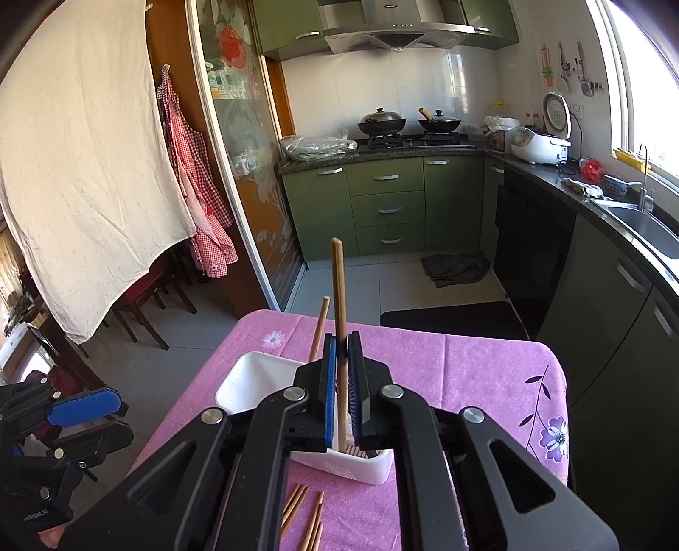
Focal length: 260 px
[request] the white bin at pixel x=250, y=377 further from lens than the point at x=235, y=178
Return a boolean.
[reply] False
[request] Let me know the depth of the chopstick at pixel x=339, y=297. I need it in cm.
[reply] ~12.2 centimetres.
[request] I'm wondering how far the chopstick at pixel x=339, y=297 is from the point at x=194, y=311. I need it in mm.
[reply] ~2004 millimetres.
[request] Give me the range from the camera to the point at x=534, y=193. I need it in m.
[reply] ~0.825 metres.
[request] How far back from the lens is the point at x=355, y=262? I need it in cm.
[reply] ~190.8 centimetres.
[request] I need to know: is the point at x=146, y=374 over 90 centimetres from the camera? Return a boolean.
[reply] True
